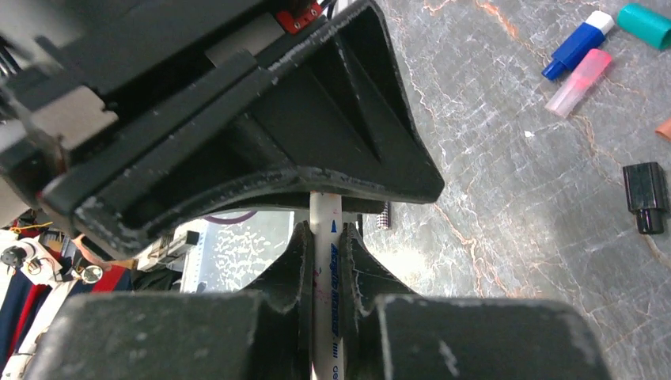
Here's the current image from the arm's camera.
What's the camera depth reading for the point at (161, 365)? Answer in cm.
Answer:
3.0 cm
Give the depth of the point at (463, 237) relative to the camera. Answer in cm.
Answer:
24.1 cm
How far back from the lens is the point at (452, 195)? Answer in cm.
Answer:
25.8 cm
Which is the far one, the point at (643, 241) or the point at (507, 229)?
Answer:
the point at (507, 229)
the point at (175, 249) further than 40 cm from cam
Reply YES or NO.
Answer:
YES
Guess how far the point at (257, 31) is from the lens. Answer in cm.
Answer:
9.6 cm
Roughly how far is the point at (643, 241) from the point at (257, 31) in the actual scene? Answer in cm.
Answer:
19.7 cm
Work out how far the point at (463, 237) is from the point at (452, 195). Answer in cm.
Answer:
3.4 cm
